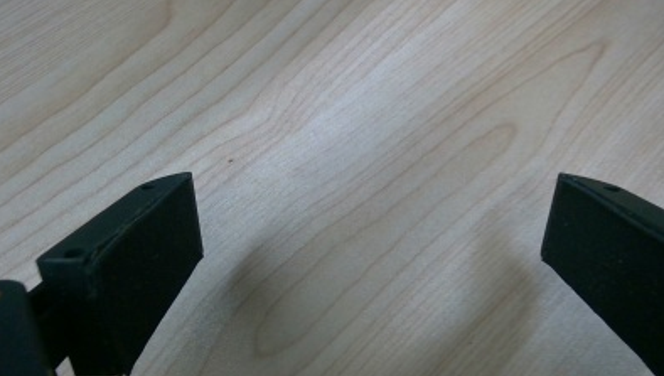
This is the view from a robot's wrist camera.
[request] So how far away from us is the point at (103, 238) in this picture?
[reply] 6.2 centimeters
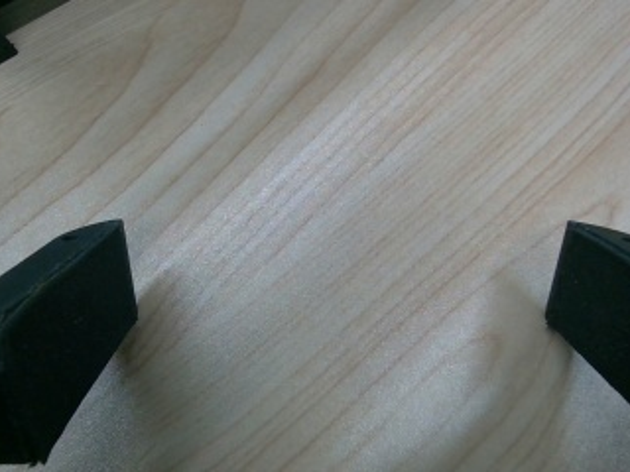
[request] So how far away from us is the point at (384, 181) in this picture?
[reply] 11.0 centimeters
